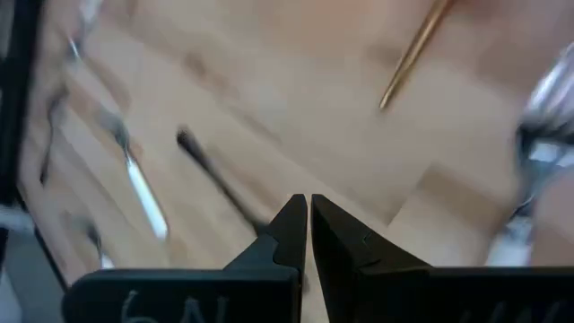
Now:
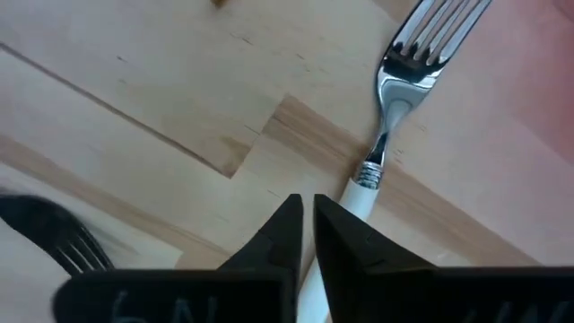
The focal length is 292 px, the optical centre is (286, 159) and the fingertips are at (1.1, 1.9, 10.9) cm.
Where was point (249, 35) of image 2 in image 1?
[405, 125]
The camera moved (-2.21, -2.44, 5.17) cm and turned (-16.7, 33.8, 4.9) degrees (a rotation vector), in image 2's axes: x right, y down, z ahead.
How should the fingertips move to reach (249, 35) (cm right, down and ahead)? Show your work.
Match in image 1: (405, 125)
Lens distortion: small
Corrected for the turn = (405, 125) rotated by (16.7, -33.8, -4.9) degrees = (220, 32)
Disparity in x = 220 - 249 = -29 px
Pixels from centre = 220 - 286 = -66 px
Depth = (focal length · move right - pixels from centre · move ahead) / disparity = (292 · (-2.21) - (-66) · 5.17) / (-29) = (-645.32 - (-341.22)) / (-29) = -304.1 / (-29) = 10.5 cm
Right of the camera = (x - centre x) · depth / focal length = (249 - 286) · 10.5 / 292 = -1.3 cm
Down from the camera = (y - centre y) · depth / focal length = (35 - 159) · 10.5 / 292 = -4.5 cm
From the fingertips = (right, down, depth) - fingertips = (-1.3, -4.5, 10.5) - (1.1, 1.9, 10.9) = (-2.4, -6.4, -0.4) cm
Would closing now pinch that exact spot? no
